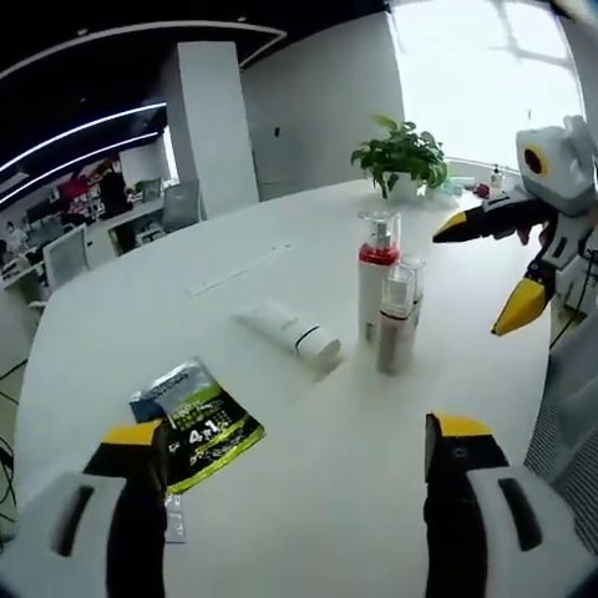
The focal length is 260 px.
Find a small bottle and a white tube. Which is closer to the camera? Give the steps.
Small bottle: at (395, 330), depth: about 24.0 cm
White tube: at (274, 320), depth: about 35.7 cm
Depths: 24.0 < 35.7
Closer to the camera: small bottle
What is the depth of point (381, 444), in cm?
20.7
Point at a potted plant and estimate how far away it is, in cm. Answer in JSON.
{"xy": [401, 161], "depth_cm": 80.2}
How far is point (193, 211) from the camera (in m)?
1.891
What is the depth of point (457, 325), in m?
0.321
